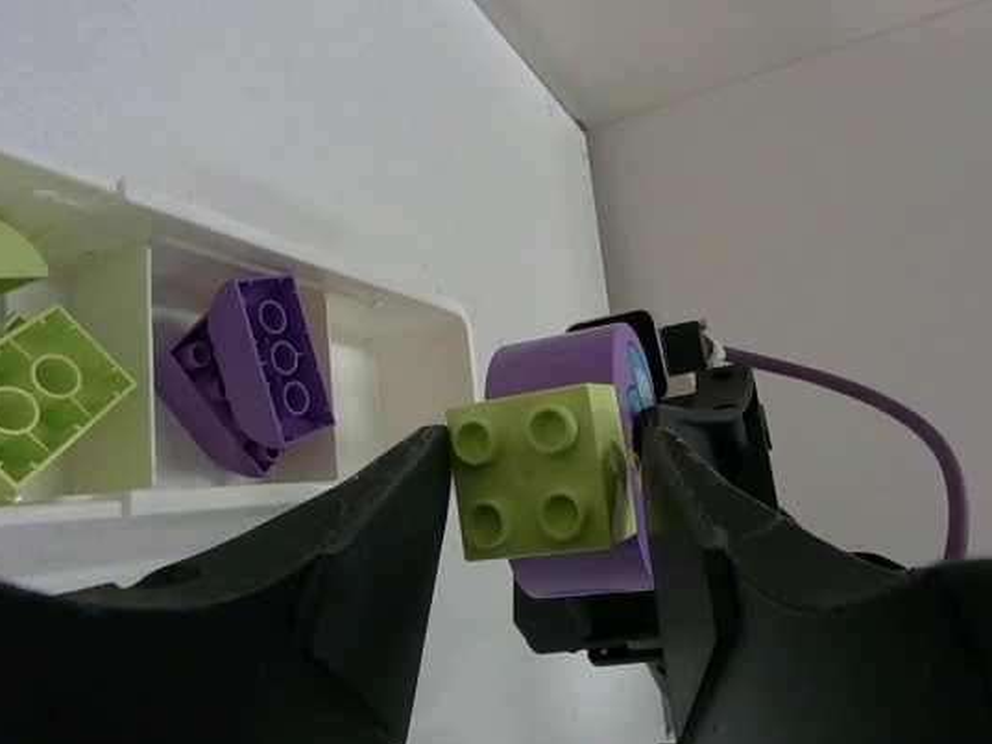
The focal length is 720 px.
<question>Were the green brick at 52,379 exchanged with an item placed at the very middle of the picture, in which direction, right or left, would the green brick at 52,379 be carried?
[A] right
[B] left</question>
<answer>A</answer>
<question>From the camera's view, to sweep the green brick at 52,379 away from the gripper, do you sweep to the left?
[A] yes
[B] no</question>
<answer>A</answer>
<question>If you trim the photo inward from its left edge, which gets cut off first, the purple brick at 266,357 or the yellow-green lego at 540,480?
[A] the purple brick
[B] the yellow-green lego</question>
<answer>A</answer>
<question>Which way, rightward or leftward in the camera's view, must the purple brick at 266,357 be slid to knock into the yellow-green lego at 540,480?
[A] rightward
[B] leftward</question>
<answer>A</answer>
